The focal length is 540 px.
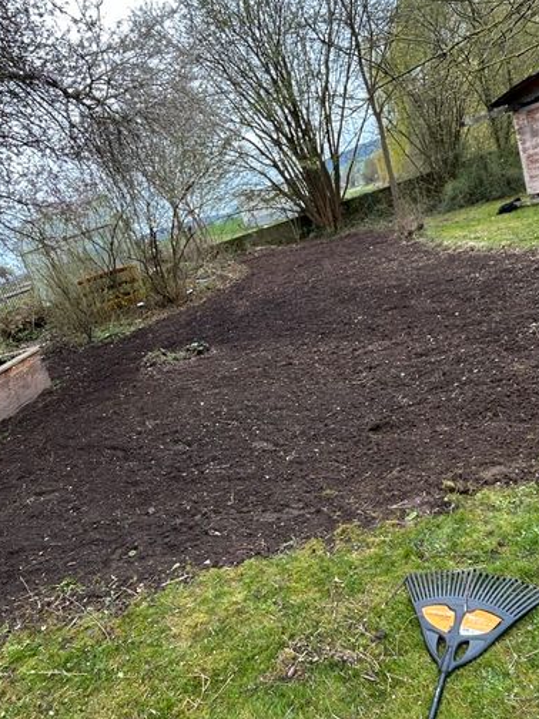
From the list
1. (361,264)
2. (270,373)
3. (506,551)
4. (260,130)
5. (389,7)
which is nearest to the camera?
(506,551)

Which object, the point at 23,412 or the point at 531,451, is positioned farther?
the point at 23,412

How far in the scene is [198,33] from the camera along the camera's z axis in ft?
52.2

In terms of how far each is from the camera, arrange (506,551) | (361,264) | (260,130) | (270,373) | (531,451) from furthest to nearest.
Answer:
1. (260,130)
2. (361,264)
3. (270,373)
4. (531,451)
5. (506,551)

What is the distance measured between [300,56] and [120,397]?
1418 centimetres

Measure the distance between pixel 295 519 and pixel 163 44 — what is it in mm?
9604

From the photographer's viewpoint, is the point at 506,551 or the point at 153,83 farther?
the point at 153,83

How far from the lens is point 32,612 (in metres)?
2.93

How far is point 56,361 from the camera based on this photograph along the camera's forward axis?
9.43m

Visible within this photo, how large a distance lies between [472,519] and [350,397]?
79.1 inches

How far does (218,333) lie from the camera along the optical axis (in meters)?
8.27

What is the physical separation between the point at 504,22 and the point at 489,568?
2.49 meters

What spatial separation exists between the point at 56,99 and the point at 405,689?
220 inches

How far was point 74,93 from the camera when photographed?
5.30 m

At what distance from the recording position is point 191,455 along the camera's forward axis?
4.36 metres

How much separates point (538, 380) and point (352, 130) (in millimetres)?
15617

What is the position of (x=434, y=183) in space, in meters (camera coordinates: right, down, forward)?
(5.21, -5.58, 16.97)

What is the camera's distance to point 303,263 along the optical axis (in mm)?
13243

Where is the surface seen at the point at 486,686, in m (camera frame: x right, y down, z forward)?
(0.76, 1.14, 1.89)

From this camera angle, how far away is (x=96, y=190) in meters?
9.94

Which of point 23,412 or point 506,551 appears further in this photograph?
point 23,412

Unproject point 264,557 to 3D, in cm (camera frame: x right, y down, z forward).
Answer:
(-3, 106, 291)

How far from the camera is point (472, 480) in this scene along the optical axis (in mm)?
3047
